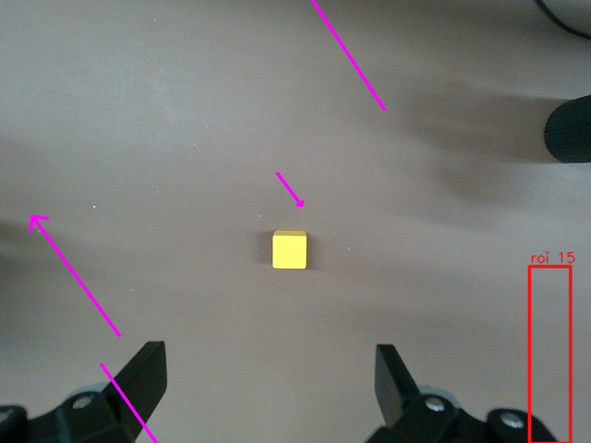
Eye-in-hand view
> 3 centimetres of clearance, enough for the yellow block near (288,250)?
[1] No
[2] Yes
1
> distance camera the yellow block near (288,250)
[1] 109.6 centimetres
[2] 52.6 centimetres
2
